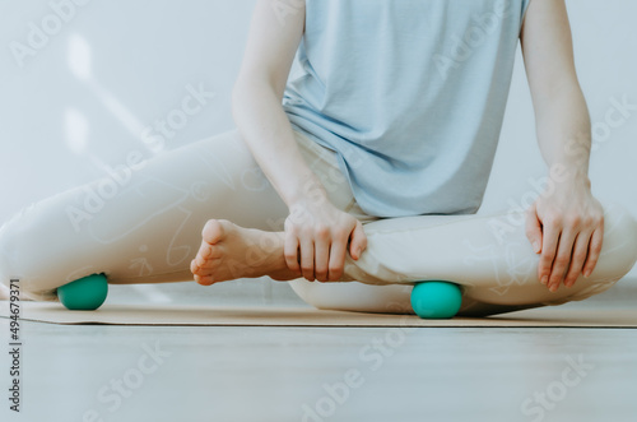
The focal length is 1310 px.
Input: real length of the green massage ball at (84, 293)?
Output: About 0.06 metres, I think.
